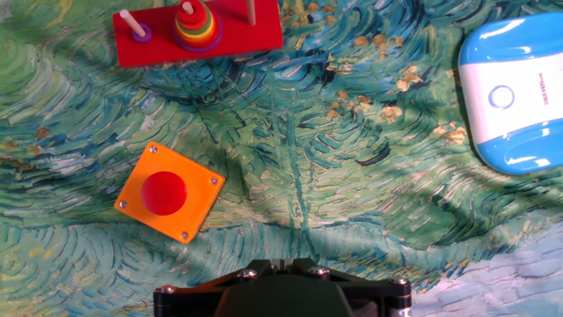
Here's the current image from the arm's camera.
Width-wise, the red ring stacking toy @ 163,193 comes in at 1.6 inches.
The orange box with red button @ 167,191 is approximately 3.2 inches in width.
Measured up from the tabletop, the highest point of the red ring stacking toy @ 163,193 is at 3.3 inches.
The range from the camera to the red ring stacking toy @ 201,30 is 15.9 inches.
